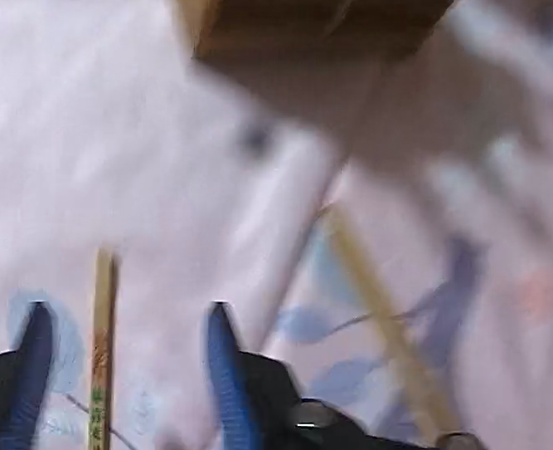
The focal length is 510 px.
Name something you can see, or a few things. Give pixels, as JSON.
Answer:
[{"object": "bamboo chopstick", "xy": [99, 412]}]

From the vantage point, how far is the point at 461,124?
0.29 m

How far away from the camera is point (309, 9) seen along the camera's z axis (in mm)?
219

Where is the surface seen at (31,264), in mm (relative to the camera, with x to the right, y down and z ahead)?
(-93, 16, 179)

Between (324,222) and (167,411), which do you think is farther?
(324,222)

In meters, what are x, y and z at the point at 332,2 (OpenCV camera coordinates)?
(0.030, -0.100, 0.219)

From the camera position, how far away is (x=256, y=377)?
0.318 feet

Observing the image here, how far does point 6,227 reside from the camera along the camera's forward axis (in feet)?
0.59

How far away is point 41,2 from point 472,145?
0.824ft

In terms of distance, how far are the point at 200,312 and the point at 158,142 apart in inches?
2.97

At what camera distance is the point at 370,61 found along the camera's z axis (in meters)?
0.28

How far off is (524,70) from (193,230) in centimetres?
28.0

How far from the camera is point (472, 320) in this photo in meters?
0.25

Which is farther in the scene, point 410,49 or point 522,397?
point 410,49

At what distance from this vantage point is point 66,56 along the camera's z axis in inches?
8.36

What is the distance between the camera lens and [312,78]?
0.841 feet

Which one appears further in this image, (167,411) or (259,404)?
(167,411)

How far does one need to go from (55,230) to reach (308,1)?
0.15 m
